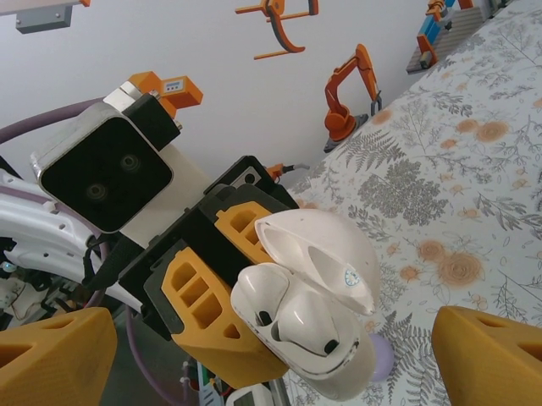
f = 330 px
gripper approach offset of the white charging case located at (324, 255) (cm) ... 2.2
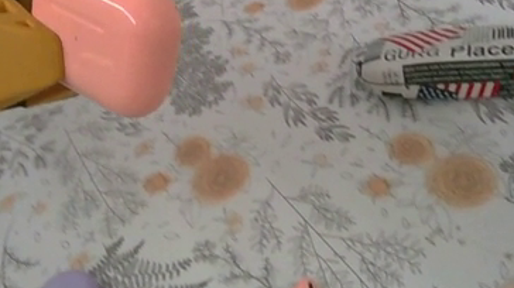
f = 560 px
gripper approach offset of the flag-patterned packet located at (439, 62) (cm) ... 28.5
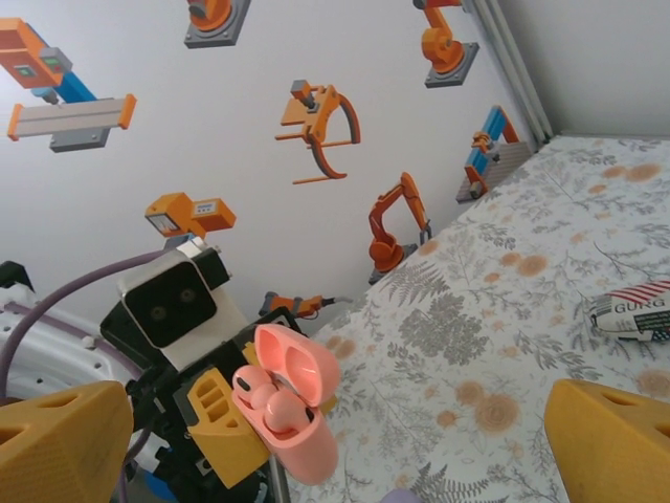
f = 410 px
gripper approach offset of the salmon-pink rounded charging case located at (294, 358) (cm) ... 7.3
